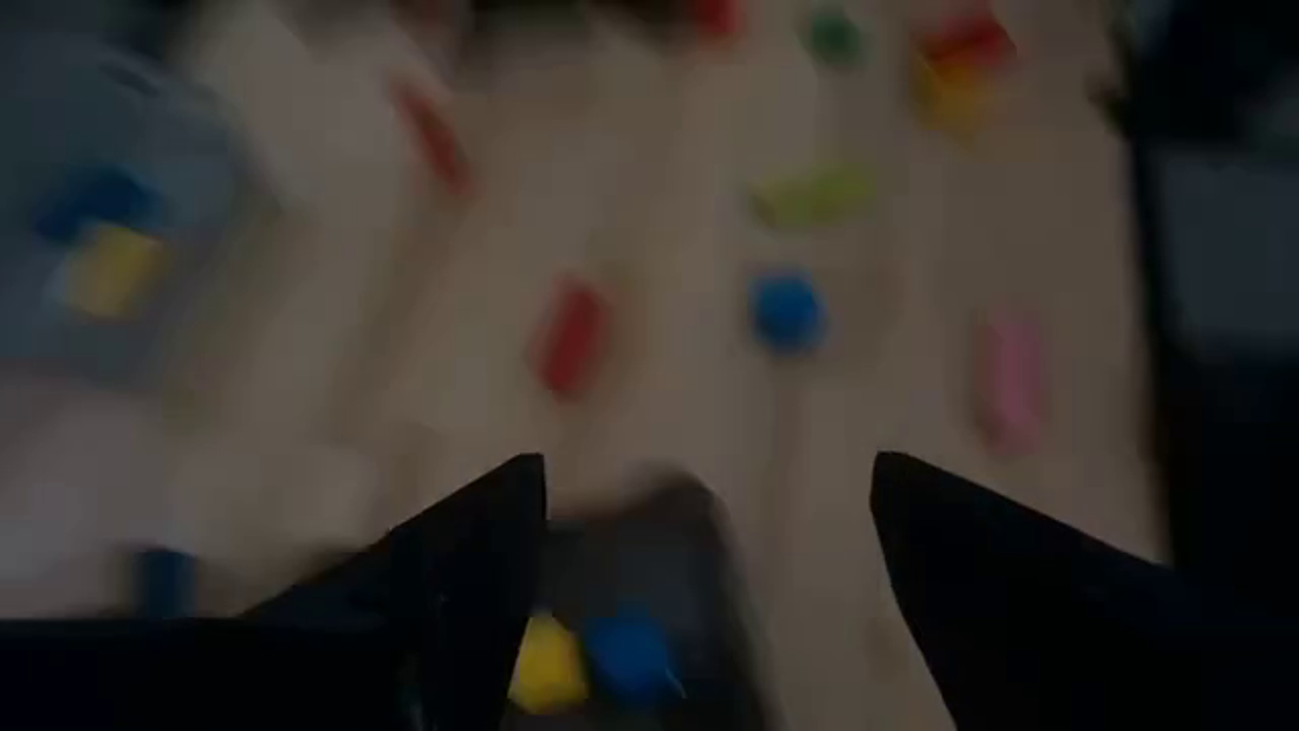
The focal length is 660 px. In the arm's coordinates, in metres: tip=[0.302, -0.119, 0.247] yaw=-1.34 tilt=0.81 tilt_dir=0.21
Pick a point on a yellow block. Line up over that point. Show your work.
Yellow block: at (549, 687)
Spot straight below the gripper: (667, 627)
Gap right in the image ~ -0.056 m
Gap up in the image ~ -0.028 m
Image right, in the arm's axes = (cos(yaw), sin(yaw)) = (cos(-1.34), sin(-1.34)) = (0.229, -0.973)
Image up, in the arm's axes = (-sin(yaw), cos(yaw)) = (0.973, 0.229)
Move = gap right * image right + gap up * image up = -0.056 * (0.229, -0.973) + (-0.028) * (0.973, 0.229) = (-0.040, 0.048) m
New position = tip + move = (0.302, -0.119) + (-0.040, 0.048) = (0.262, -0.071) m
Distance to move = sqrt((-0.040)**2 + 0.048**2) = 0.062 m
Already lined up (within 0.02 m)? 0.062 >= 0.02, so no
